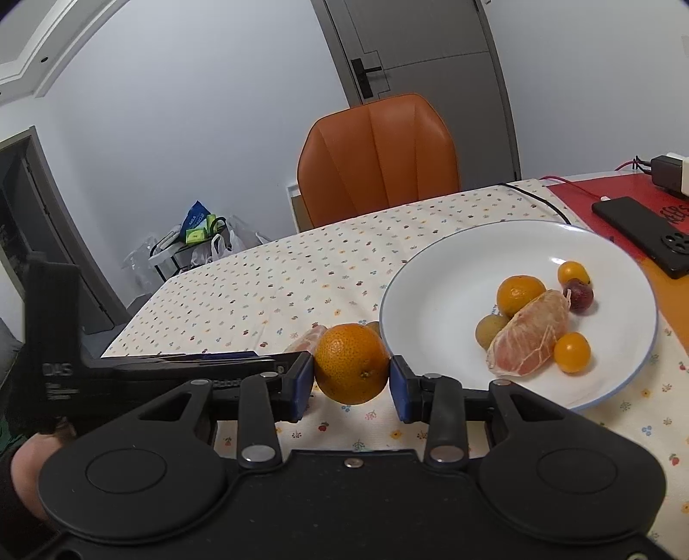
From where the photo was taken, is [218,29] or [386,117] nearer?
[386,117]

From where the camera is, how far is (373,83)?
1.511 metres

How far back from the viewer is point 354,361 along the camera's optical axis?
0.408 ft

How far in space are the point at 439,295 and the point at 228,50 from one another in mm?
1976

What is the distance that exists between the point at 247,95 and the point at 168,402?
77.99 inches

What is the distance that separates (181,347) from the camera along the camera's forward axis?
35.9 cm

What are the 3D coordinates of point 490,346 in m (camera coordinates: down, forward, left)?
(0.041, 0.199, -0.091)

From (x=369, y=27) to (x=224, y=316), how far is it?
172.1 cm

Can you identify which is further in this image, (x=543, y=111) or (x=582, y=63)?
(x=543, y=111)

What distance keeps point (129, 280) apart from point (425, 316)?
9.885 feet

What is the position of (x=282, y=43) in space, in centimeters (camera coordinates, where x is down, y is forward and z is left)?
(-135.4, 140.1, 40.2)

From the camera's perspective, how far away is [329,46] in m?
1.397

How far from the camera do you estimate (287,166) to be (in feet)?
6.003

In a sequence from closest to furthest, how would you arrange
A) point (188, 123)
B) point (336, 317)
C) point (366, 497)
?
point (366, 497) → point (336, 317) → point (188, 123)

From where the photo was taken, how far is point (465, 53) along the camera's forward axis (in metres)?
1.349

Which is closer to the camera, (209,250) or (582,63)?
(582,63)

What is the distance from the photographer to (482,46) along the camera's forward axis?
130.6cm

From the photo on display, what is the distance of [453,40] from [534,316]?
5.945 feet

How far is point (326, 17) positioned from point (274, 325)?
1.775 m

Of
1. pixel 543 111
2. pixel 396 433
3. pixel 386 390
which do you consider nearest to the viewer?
pixel 396 433

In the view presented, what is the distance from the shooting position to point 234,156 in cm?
180.3

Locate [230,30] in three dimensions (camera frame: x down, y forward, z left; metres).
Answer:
(-1.488, 1.343, 0.723)

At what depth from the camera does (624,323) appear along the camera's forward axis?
0.533 feet
